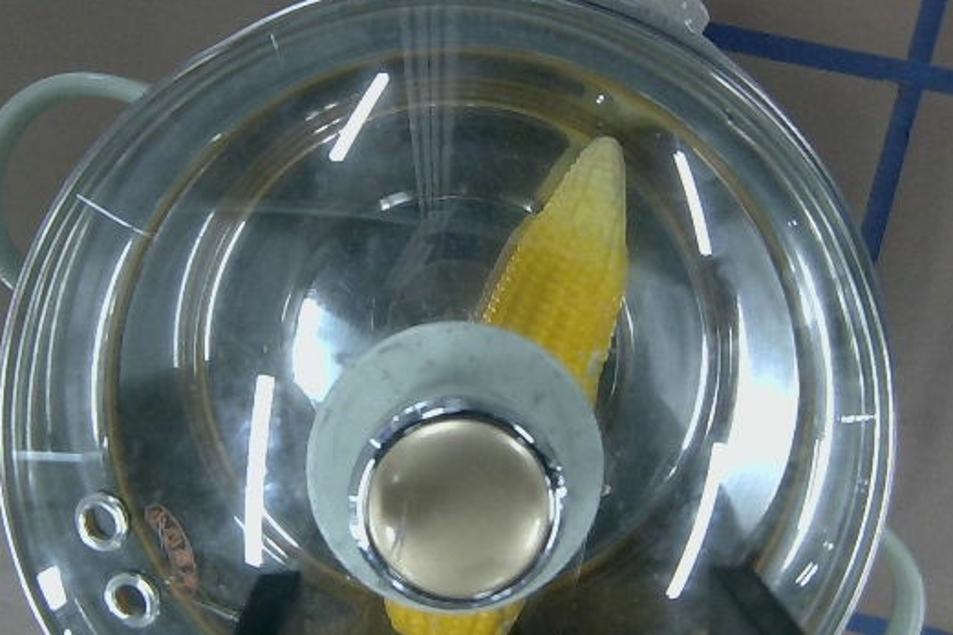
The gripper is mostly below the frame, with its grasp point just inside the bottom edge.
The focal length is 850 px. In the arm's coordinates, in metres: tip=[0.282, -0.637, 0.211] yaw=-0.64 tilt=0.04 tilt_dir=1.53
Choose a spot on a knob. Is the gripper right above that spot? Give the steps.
Knob: at (461, 504)
Spot straight below the gripper: (500, 578)
Error right in the image ~ -0.007 m
Error up in the image ~ 0.016 m
Image right, in the arm's axes = (cos(yaw), sin(yaw)) = (cos(-0.64), sin(-0.64)) = (0.802, -0.597)
Image up, in the arm's axes = (-sin(yaw), cos(yaw)) = (0.597, 0.802)
Move = error right * image right + error up * image up = -0.007 * (0.802, -0.597) + 0.016 * (0.597, 0.802) = (0.004, 0.017) m
Goal = tip + move = (0.282, -0.637) + (0.004, 0.017) = (0.286, -0.620) m
Length of the move = sqrt(0.004**2 + 0.017**2) = 0.017 m
Lined up (within 0.02 m)? 0.017 < 0.02, so yes
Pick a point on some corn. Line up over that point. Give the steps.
Corn: at (571, 269)
Spot straight below the gripper: (500, 578)
Error right in the image ~ 0.028 m
Error up in the image ~ 0.060 m
Image right, in the arm's axes = (cos(yaw), sin(yaw)) = (cos(-0.64), sin(-0.64)) = (0.802, -0.597)
Image up, in the arm's axes = (-sin(yaw), cos(yaw)) = (0.597, 0.802)
Move = error right * image right + error up * image up = 0.028 * (0.802, -0.597) + 0.060 * (0.597, 0.802) = (0.058, 0.031) m
Goal = tip + move = (0.282, -0.637) + (0.058, 0.031) = (0.340, -0.606) m
Length of the move = sqrt(0.058**2 + 0.031**2) = 0.066 m
Lined up to begin with (within 0.02 m)? 0.066 >= 0.02, so no
